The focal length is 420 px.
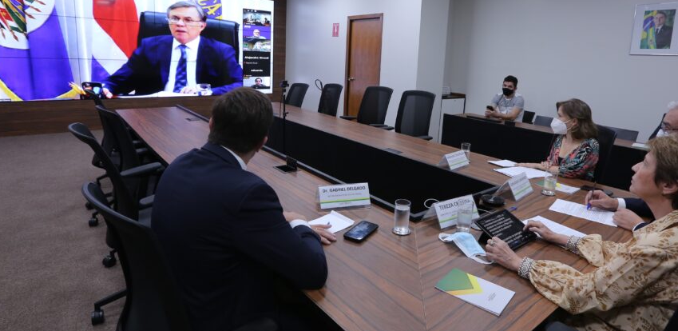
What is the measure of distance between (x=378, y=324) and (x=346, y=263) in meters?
0.32

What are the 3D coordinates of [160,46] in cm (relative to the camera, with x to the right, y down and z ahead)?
(-302, -202, 729)

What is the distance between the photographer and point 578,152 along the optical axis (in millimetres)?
2385

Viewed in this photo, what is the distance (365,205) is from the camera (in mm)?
1874

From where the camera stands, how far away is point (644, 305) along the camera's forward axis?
1.10 meters

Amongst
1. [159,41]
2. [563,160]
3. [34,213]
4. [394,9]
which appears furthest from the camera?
[159,41]

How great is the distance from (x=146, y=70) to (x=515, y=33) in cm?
597

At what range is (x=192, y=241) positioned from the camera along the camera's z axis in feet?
3.70

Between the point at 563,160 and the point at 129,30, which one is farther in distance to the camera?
the point at 129,30

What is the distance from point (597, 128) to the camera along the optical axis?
251cm

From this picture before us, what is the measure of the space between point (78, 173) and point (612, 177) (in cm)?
542

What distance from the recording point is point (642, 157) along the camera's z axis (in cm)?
344

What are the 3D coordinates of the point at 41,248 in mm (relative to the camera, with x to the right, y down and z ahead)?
(-2008, 558, 2973)

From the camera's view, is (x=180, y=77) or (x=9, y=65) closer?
(x=9, y=65)

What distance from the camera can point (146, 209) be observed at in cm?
237

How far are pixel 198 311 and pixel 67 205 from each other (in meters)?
3.25

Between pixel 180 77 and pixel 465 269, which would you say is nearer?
pixel 465 269

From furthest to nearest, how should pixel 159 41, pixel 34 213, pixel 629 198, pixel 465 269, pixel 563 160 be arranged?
1. pixel 159 41
2. pixel 34 213
3. pixel 563 160
4. pixel 629 198
5. pixel 465 269

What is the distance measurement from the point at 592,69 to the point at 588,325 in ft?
16.1

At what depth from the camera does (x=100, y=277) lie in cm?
259

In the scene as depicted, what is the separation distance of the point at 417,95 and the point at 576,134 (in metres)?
2.03

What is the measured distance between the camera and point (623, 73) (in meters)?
4.79

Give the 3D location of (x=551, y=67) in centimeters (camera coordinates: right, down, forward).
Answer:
(288, -133, 552)
